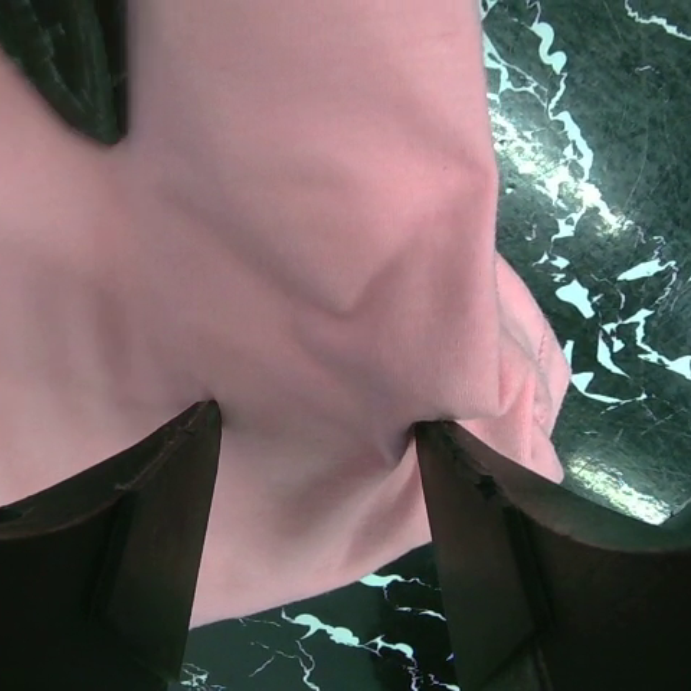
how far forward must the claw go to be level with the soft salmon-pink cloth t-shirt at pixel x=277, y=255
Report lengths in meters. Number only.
0.026
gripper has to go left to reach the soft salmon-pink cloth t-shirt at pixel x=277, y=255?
Yes
